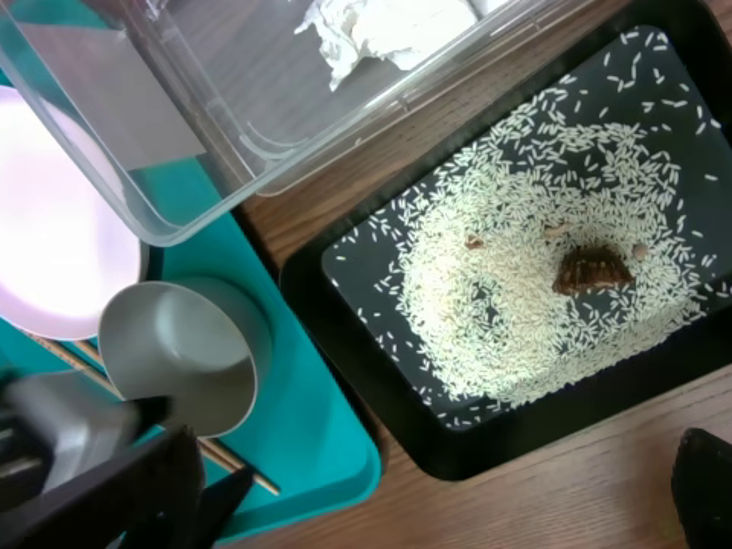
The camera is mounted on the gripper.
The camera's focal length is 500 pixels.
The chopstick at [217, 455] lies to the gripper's left.
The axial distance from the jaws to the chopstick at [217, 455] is 239 mm.
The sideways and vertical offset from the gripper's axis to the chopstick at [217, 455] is 185 mm to the left and 240 mm down.
